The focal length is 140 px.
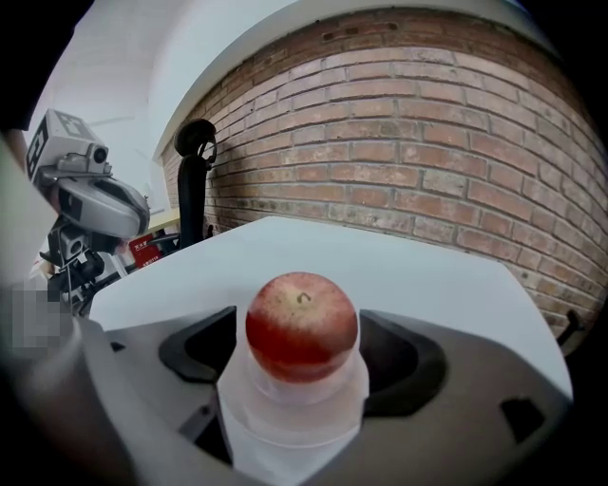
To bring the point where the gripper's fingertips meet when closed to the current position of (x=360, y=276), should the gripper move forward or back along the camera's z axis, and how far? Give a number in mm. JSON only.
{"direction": "forward", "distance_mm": 119}

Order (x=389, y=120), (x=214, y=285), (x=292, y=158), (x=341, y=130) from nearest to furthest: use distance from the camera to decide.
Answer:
(x=214, y=285) → (x=389, y=120) → (x=341, y=130) → (x=292, y=158)

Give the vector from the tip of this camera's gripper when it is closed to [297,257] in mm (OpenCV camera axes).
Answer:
(-2, -21, 181)

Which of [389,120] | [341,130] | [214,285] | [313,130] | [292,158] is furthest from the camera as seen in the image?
[292,158]

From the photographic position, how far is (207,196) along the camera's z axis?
82.2cm

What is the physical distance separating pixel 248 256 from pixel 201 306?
13.7 centimetres

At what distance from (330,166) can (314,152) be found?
0.065 meters

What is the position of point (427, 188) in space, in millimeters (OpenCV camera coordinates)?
(295, -127, 264)

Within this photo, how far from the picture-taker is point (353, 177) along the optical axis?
353 millimetres

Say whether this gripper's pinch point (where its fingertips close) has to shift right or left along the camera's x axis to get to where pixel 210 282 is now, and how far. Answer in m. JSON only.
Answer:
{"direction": "left", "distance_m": 0.150}

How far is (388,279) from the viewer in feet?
0.695

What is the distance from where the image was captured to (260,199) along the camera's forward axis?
0.567 metres

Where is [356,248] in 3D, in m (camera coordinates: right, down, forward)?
(0.122, 0.014, 0.308)

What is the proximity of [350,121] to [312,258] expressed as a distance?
359 mm

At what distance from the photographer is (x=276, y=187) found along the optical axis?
502mm

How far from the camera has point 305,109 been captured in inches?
13.20

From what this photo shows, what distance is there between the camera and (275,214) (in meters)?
0.556

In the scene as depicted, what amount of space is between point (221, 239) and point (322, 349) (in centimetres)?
38.3

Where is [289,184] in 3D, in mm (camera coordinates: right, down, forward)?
(-44, -196, 468)

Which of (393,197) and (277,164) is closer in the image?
(393,197)

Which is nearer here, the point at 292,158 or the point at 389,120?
the point at 389,120

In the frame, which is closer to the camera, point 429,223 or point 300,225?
point 429,223

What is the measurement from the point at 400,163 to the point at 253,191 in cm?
53.1

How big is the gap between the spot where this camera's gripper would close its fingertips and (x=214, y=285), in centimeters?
17.5

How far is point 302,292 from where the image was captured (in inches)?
3.20

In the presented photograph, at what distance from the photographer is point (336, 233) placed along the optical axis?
0.380m
